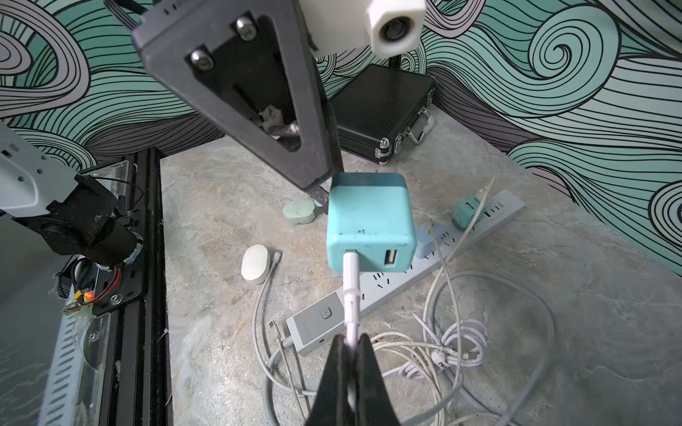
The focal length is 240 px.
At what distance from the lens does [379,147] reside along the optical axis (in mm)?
507

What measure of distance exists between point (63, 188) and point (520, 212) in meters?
0.704

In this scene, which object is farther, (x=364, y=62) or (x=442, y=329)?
(x=364, y=62)

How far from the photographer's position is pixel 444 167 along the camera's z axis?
53.3cm

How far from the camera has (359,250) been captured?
10.7 cm

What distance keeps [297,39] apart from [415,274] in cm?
32.9

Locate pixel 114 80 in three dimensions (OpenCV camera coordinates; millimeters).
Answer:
(-498, -260, 512)

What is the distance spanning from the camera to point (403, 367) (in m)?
0.316

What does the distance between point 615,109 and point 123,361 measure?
2.650ft

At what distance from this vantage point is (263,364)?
322 millimetres

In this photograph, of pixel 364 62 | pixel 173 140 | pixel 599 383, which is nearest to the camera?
pixel 599 383

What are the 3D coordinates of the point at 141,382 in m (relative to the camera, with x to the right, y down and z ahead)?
(-0.275, 0.214, 0.319)

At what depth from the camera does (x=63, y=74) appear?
1.558 ft

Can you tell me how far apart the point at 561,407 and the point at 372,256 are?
360mm

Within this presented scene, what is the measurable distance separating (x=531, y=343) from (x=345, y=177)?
371mm

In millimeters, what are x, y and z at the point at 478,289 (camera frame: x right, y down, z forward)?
(203, 113, 371)

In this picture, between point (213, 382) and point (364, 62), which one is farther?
point (364, 62)

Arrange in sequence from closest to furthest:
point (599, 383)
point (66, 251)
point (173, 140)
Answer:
point (599, 383) → point (66, 251) → point (173, 140)

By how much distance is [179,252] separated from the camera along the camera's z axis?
43.5 cm

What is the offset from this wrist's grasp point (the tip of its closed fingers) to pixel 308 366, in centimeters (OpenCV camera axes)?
(-5.3, 14.5, 22.7)

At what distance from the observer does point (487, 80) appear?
538 millimetres

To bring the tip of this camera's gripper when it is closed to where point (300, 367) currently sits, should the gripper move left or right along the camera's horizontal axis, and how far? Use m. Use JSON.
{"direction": "left", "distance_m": 0.063}

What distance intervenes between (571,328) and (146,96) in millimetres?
899

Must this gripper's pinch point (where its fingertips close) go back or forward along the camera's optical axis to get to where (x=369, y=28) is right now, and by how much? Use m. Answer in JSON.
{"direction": "forward", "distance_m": 0.052}

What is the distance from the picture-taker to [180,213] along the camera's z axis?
0.491m

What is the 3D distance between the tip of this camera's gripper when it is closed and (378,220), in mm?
50

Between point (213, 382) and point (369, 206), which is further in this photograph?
point (213, 382)
